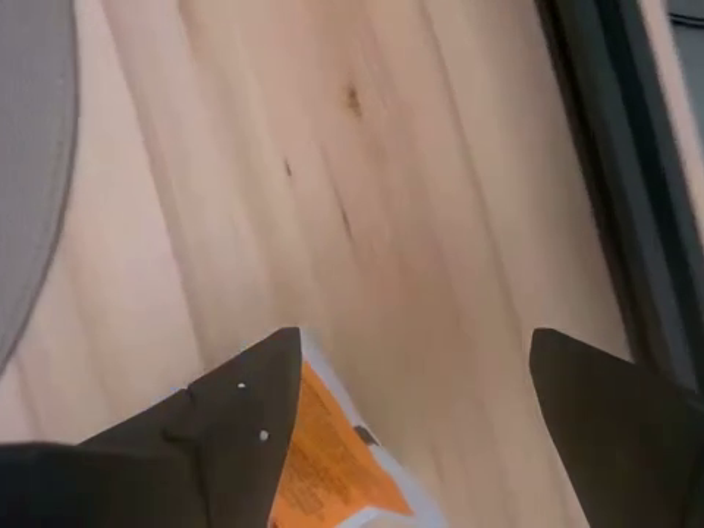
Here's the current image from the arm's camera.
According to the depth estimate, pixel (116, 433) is 6 cm from the camera.
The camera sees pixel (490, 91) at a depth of 15 cm.
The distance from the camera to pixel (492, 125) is 15 cm.
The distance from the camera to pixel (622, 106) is 14 cm.
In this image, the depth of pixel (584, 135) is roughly 15 cm.
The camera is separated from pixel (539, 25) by 15 cm.
